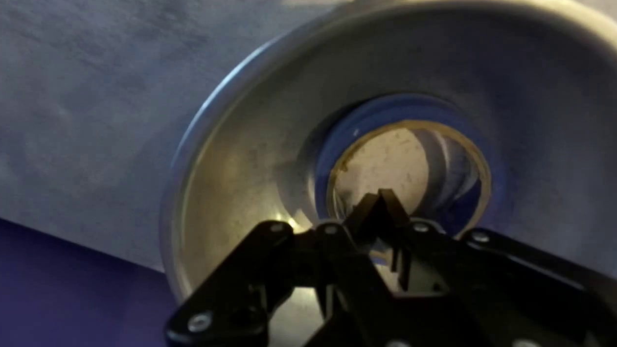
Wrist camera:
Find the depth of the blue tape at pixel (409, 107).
The blue tape at pixel (409, 107) sits about 0.167 m away.
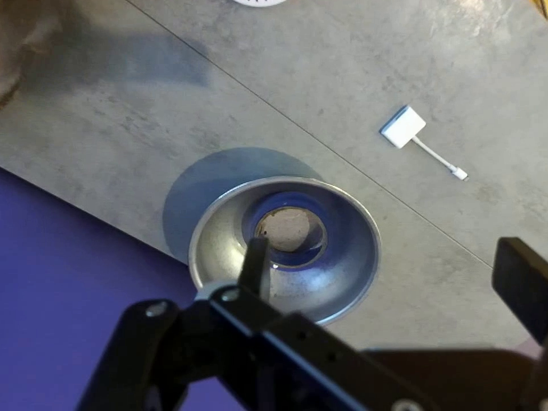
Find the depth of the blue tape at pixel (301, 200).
The blue tape at pixel (301, 200) sits about 0.450 m away.
